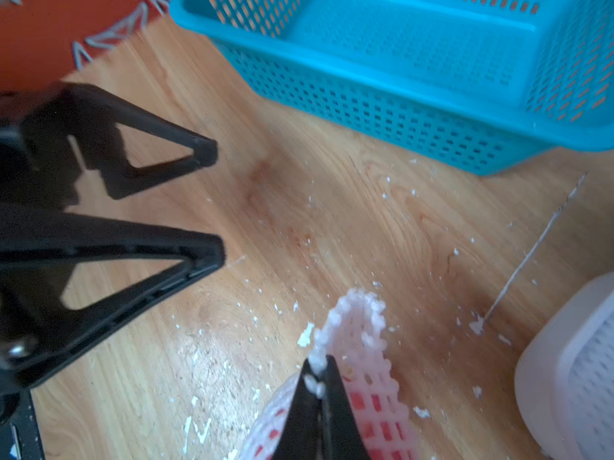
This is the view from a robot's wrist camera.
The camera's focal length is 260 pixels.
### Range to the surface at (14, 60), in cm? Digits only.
39.2

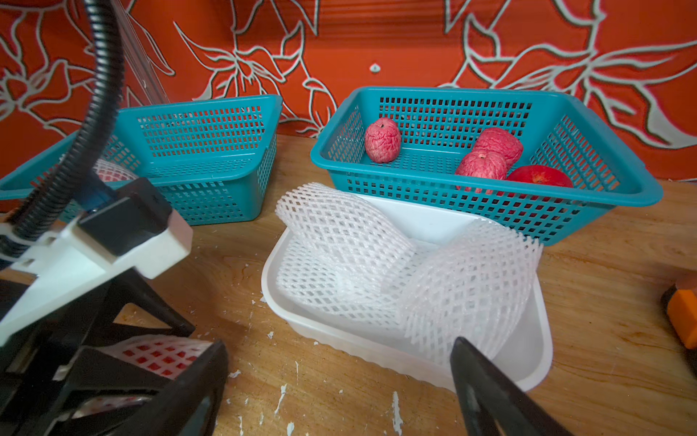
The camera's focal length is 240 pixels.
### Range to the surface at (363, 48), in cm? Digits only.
45.6

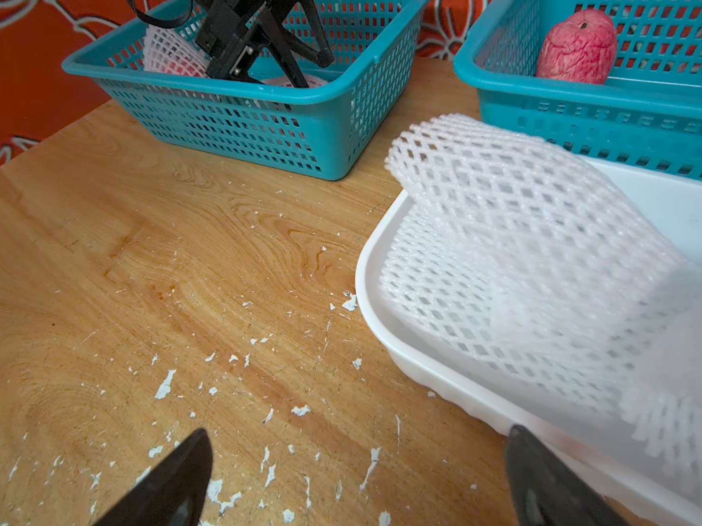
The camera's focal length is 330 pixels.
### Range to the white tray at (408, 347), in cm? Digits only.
15.0

